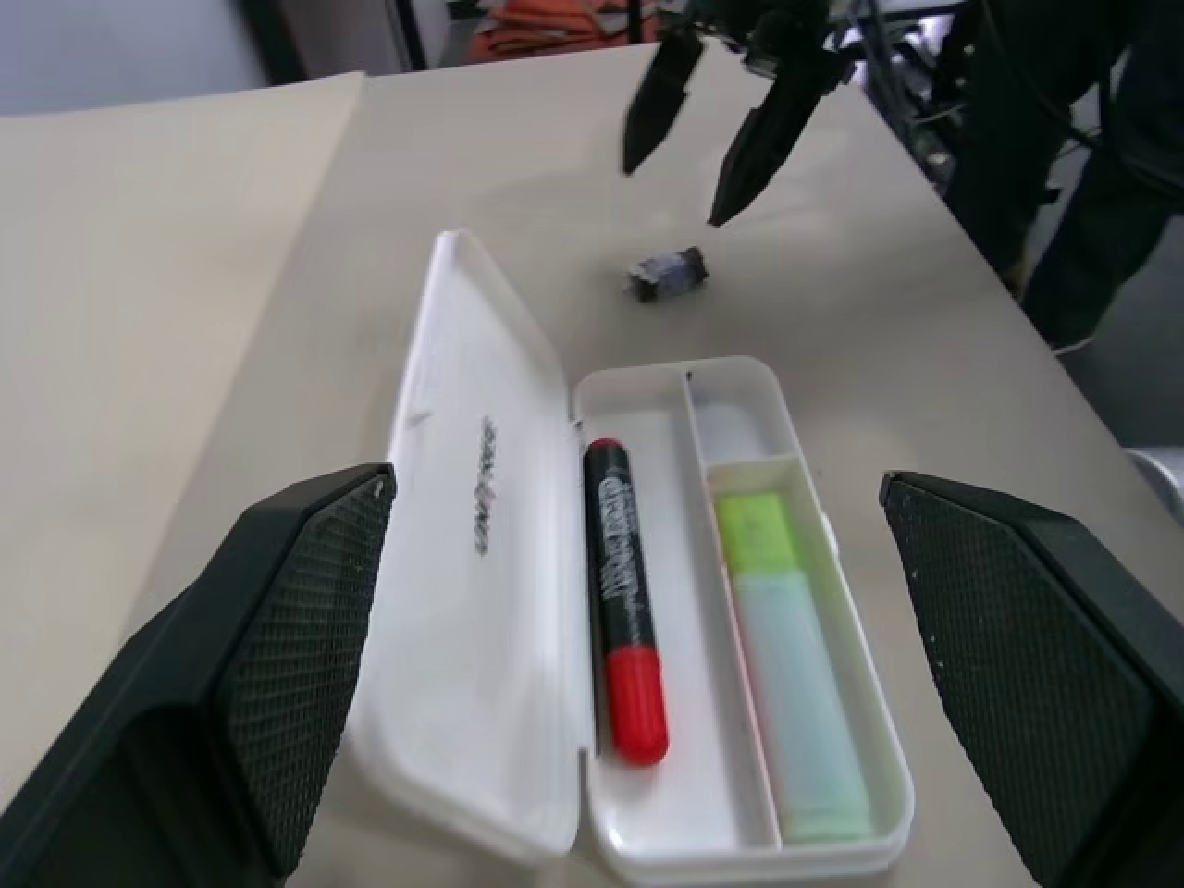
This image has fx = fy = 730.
how long the pale mint marker at column 820, row 790 is? [inches] Tell me briefly.
Answer: Best guess, 4.4 in.
Grasp planning: width of the pale mint marker at column 820, row 790? [inches] Tell me briefly.
Answer: I'd estimate 1.0 in.
Give me the width of the red marker at column 615, row 544, please. [inches] Tell me briefly.
Answer: 0.6 in
Depth estimate for the red marker at column 615, row 544, please. [inches] Tell me briefly.
Answer: Roughly 9.6 in from the viewpoint.
